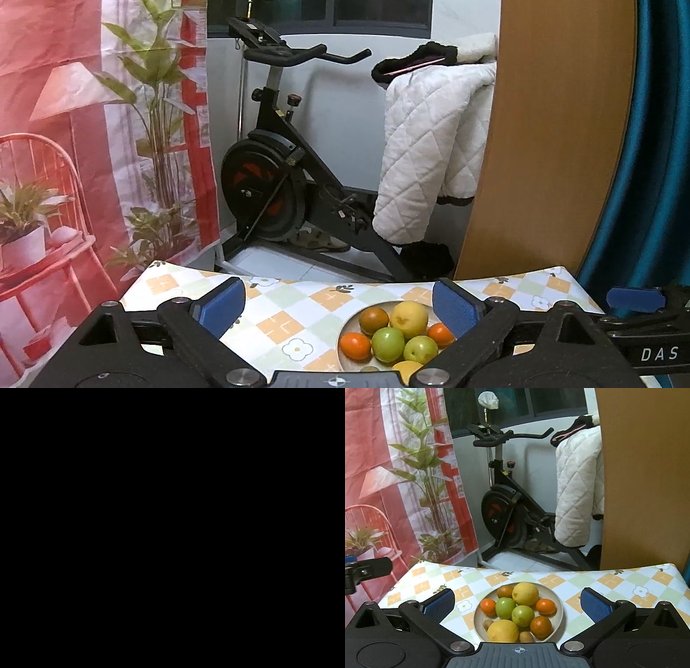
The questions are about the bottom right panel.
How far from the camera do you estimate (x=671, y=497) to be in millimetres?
396

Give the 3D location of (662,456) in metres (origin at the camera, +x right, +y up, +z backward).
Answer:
(0.370, 0.194, -0.371)

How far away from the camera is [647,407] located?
337mm

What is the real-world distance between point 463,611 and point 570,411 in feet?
4.270

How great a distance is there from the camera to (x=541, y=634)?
1.056 feet

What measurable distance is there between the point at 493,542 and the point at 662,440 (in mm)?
1465

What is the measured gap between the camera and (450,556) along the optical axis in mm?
1176

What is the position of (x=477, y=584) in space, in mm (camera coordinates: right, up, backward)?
(-115, -162, -531)

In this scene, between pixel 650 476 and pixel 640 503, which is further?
pixel 640 503

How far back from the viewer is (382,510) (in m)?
0.821

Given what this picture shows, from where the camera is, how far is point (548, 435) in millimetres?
1203

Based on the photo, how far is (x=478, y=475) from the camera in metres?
1.592

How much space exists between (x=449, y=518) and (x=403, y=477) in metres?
0.381

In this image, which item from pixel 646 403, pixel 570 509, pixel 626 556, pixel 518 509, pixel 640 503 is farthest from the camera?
pixel 518 509

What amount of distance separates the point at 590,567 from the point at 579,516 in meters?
0.464

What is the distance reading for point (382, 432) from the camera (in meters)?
0.716

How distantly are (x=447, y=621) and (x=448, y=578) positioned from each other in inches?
7.37

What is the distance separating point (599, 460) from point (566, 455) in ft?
0.475

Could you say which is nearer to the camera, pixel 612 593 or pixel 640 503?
pixel 612 593

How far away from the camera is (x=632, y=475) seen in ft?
1.490

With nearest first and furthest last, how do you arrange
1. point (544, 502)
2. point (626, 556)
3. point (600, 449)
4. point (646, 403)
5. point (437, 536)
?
point (646, 403), point (626, 556), point (600, 449), point (437, 536), point (544, 502)

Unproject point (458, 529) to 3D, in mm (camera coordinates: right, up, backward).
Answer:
(-376, -3, -1191)
